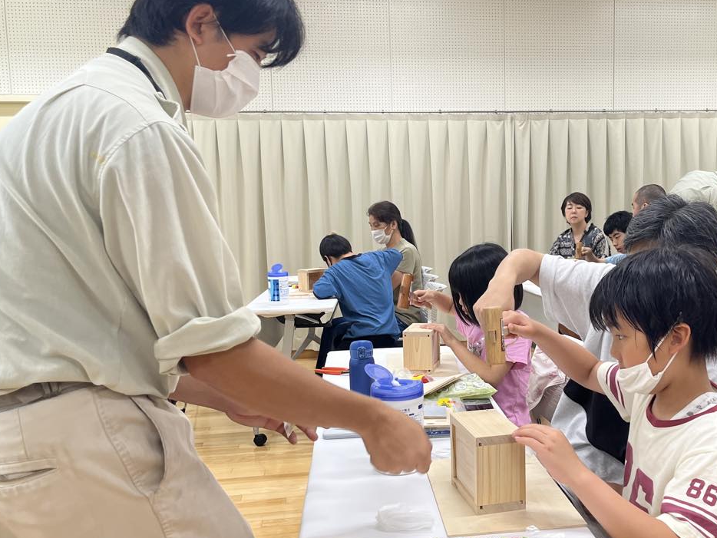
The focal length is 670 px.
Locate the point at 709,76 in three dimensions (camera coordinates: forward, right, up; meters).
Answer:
(6.31, 3.39, 1.86)

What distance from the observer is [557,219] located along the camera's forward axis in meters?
6.28

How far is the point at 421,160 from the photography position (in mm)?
6161

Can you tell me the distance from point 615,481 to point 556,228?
16.2 ft

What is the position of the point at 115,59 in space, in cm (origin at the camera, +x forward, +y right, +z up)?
(98, -34, 30)

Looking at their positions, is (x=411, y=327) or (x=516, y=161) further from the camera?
(x=516, y=161)

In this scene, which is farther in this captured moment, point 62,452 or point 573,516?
point 573,516

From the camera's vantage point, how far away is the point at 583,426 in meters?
1.73

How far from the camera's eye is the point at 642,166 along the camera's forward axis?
20.4 ft

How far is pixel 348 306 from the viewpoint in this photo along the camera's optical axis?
12.9ft

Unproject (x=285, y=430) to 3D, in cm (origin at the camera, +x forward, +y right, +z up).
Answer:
(149, -16, -36)

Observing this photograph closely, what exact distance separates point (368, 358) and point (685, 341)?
3.00ft

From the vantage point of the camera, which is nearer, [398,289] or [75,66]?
[398,289]

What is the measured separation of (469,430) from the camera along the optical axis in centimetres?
116

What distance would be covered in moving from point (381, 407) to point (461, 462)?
0.32m

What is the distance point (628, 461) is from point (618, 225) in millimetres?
4066

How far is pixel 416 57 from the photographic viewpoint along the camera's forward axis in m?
6.18

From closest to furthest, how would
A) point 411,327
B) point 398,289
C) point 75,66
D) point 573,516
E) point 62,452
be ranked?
1. point 62,452
2. point 573,516
3. point 411,327
4. point 398,289
5. point 75,66

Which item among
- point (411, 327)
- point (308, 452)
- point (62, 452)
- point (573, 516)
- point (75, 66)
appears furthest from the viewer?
point (75, 66)

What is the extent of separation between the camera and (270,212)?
19.9ft

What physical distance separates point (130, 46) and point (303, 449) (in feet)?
9.68

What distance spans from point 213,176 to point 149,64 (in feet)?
16.9

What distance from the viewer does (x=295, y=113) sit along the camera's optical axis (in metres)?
6.09
